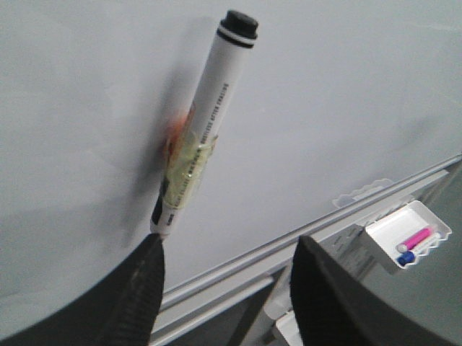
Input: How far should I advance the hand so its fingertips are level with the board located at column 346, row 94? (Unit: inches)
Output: 5.8 inches
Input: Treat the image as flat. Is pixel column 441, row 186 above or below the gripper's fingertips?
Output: above
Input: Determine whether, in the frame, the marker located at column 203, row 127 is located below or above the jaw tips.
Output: above
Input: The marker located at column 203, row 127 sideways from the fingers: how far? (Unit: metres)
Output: left 0.011 metres
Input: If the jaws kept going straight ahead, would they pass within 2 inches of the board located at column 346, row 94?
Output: no
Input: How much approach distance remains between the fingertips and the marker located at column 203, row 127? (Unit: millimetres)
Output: 51 millimetres
